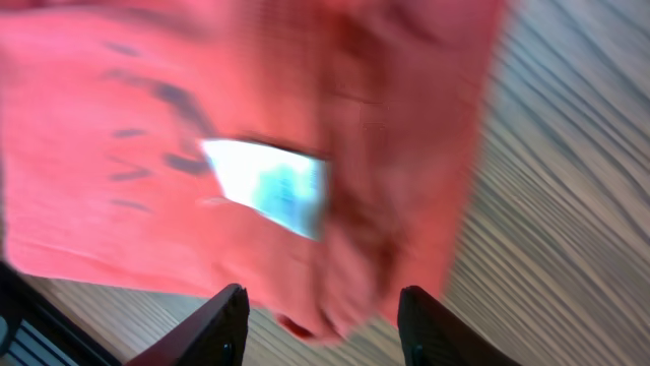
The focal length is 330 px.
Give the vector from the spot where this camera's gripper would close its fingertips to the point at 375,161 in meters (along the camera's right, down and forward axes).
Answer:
(0.023, -0.044, 0.047)

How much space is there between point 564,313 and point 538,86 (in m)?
0.113

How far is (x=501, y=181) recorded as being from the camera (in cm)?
15.0

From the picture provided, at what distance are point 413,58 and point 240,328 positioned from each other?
11.4cm

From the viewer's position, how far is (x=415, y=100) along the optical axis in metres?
0.136

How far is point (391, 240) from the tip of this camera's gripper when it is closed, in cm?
7.1

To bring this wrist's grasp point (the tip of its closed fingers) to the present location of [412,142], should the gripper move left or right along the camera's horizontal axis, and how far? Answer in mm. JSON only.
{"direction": "right", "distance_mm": 39}

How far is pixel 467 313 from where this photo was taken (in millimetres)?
176

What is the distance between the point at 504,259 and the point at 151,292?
0.226m

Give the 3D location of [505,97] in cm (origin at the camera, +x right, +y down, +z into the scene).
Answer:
(7.8, -3.6, 13.9)

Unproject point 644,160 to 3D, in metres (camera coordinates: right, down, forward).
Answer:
(0.132, -0.009, 0.134)

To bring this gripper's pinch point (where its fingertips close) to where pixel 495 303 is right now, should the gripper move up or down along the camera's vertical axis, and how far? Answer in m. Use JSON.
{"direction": "down", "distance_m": 0.028}

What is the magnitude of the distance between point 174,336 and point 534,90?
0.503 feet

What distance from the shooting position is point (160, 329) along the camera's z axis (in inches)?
9.54

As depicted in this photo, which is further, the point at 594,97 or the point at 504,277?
the point at 504,277

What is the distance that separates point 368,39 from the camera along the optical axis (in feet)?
0.416

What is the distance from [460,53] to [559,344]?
15.5 centimetres

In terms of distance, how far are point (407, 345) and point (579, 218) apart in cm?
11.4

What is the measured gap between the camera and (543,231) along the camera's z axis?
152mm

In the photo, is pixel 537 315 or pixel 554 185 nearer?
pixel 554 185

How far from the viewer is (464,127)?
14.4 cm

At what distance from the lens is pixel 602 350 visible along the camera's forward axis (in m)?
0.163

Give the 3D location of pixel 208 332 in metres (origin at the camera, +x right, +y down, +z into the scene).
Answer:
(-0.023, 0.031, 0.067)

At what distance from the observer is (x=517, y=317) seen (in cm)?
16.9

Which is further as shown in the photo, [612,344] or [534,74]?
[612,344]
